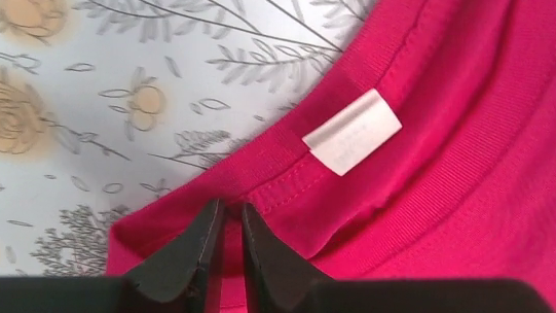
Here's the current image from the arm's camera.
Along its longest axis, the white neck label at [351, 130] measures 3 centimeters.
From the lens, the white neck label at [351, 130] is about 13 centimeters away.
